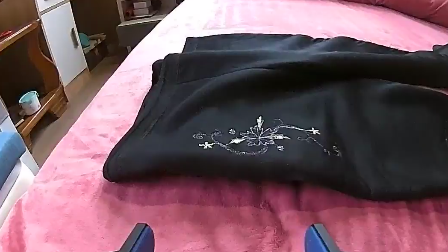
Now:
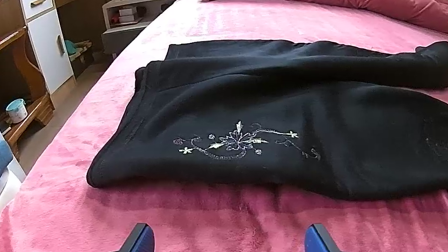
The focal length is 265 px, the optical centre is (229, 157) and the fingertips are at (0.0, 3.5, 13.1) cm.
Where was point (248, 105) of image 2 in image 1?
[270, 100]
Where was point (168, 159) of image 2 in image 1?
[188, 153]
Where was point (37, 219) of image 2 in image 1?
[51, 213]
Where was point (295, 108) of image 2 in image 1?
[317, 104]
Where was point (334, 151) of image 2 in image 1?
[356, 149]
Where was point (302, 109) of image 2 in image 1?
[323, 106]
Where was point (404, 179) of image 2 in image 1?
[424, 180]
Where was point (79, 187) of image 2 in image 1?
[95, 181]
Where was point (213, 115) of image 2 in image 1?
[234, 109]
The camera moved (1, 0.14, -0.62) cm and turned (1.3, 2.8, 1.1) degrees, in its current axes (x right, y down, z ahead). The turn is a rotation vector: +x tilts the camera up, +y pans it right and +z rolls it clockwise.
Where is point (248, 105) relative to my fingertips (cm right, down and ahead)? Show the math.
Match in image 1: (270, 100)
Lens distortion: small
Without the rotation = (270, 100) rotated by (-1.3, -2.8, -1.1) degrees = (256, 106)
Parallax in x = 256 - 248 = 8 px, too small to triangulate
Depth ~ 36.5 cm
Right of the camera ~ 2.7 cm
Down from the camera ~ -7.3 cm
Offset = (right, down, depth) - fingertips = (2.7, -7.3, 36.5) - (0.0, 3.5, 13.1) = (2.7, -10.8, 23.4) cm
Between the fingers? no
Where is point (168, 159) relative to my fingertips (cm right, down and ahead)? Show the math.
Match in image 1: (188, 153)
Lens distortion: small
Without the rotation = (188, 153) rotated by (-1.3, -2.8, -1.1) degrees = (175, 160)
Parallax in x = 175 - 168 = 7 px, too small to triangulate
Depth ~ 28.1 cm
Right of the camera = (x - centre x) * depth / focal length = (168 - 229) * 28.1 / 265 = -6.5 cm
Down from the camera = (y - centre y) * depth / focal length = (159 - 157) * 28.1 / 265 = 0.2 cm
Offset = (right, down, depth) - fingertips = (-6.5, 0.2, 28.1) - (0.0, 3.5, 13.1) = (-6.5, -3.3, 15.0) cm
Between the fingers? no
